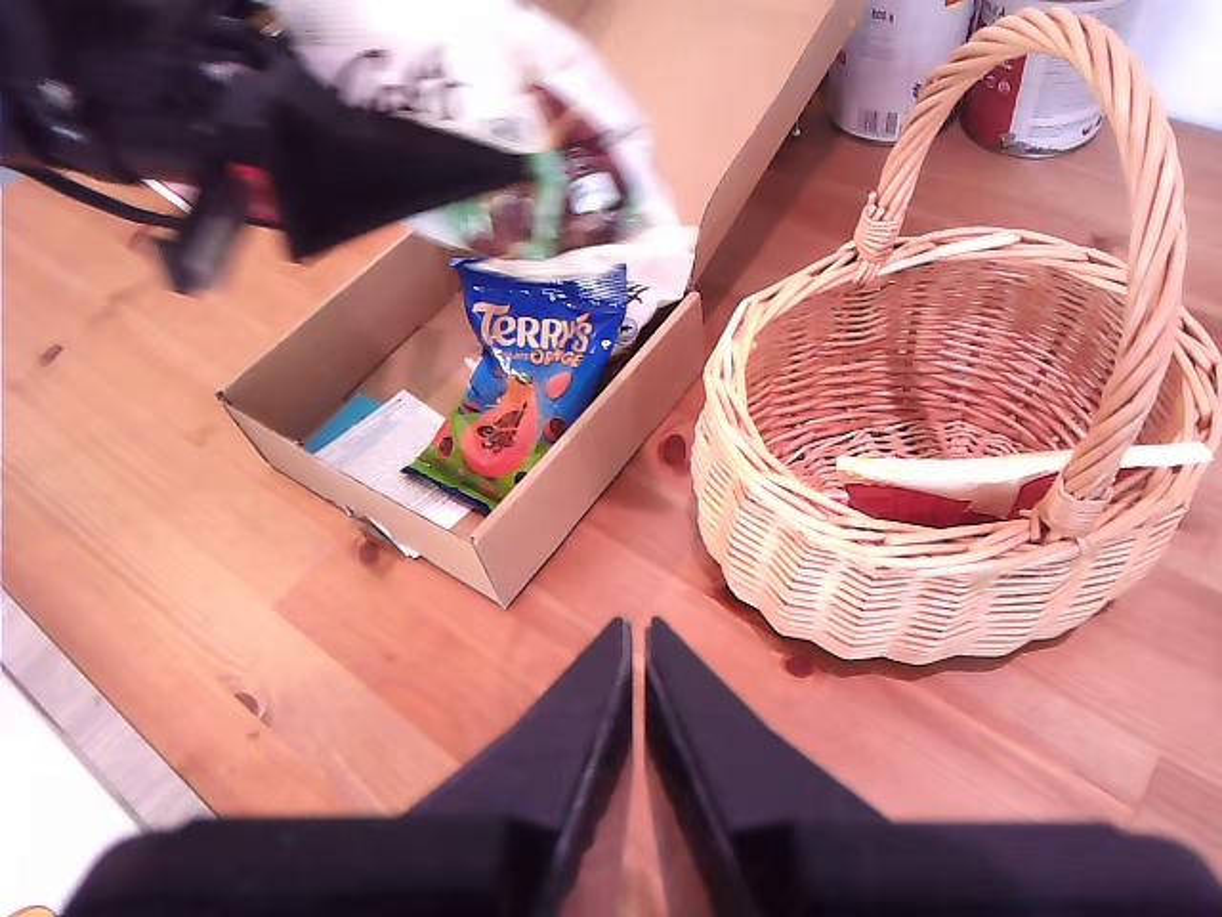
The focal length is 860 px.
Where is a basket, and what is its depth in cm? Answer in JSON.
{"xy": [898, 554], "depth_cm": 32.0}
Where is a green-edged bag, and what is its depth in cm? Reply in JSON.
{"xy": [493, 440], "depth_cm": 49.1}
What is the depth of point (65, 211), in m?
0.751
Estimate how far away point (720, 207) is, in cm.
48.2
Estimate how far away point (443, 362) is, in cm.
57.6
